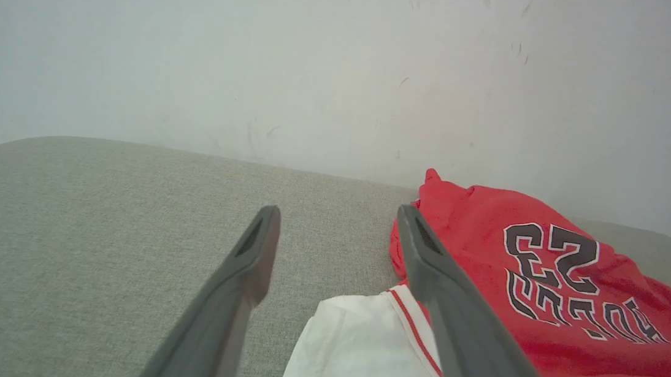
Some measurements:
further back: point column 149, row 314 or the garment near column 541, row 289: the garment near column 541, row 289
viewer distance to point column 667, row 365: 20.0 cm
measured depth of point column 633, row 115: 49.6 cm
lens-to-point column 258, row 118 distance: 52.1 cm
